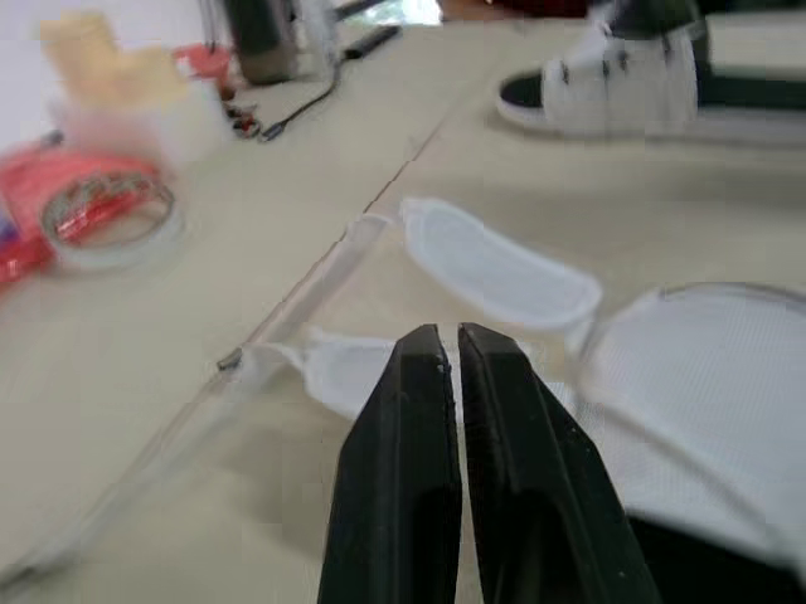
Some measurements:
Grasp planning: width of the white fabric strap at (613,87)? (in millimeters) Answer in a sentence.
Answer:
The span of the white fabric strap at (613,87) from edge to edge is 66 mm.
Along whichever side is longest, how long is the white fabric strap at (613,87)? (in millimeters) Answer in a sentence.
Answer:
A ruler laid along the white fabric strap at (613,87) would read about 105 mm.
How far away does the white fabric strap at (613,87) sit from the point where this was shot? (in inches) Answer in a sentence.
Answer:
The white fabric strap at (613,87) lies at roughly 14.2 in from the camera.
